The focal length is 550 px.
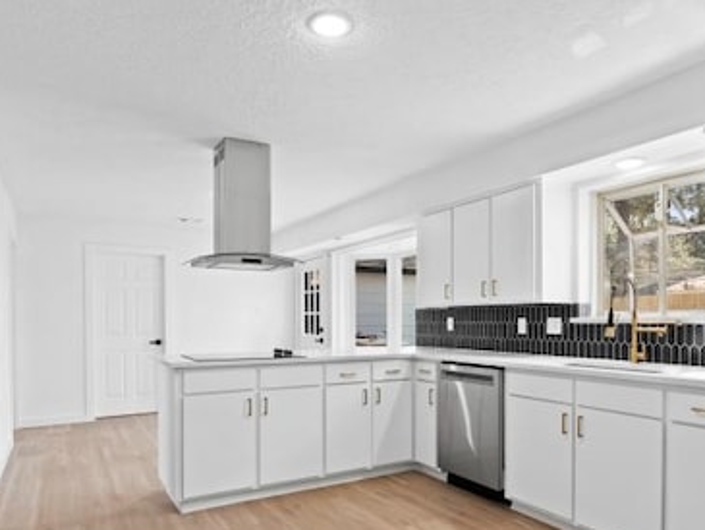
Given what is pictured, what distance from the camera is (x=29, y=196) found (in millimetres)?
5429

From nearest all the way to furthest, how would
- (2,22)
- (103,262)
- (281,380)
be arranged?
1. (2,22)
2. (281,380)
3. (103,262)

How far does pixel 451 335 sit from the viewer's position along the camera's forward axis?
4873 millimetres

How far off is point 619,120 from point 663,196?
1.94 feet

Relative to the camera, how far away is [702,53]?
2633 millimetres

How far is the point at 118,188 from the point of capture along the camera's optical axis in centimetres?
519

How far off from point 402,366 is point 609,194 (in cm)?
187

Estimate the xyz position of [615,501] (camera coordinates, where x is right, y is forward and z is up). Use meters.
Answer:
(1.30, 2.59, -1.17)

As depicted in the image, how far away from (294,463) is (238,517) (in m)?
0.55

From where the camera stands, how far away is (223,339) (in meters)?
7.27

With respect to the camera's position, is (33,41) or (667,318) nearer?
(33,41)

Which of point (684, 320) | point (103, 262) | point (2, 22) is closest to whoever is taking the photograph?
point (2, 22)

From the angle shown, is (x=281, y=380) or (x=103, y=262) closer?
(x=281, y=380)

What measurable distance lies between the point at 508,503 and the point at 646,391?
1.26m

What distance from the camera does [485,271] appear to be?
4027 mm

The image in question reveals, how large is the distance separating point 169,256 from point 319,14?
516 cm

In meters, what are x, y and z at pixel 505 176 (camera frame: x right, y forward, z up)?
(1.07, 3.94, 0.60)

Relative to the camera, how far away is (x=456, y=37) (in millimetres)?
2534

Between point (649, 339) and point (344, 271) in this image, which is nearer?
point (649, 339)

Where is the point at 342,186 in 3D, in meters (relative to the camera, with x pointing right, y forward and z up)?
(-0.09, 5.24, 0.70)

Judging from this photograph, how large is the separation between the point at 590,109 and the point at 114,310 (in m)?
5.58

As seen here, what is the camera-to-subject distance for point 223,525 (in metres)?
3.03

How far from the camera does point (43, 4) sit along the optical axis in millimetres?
2279
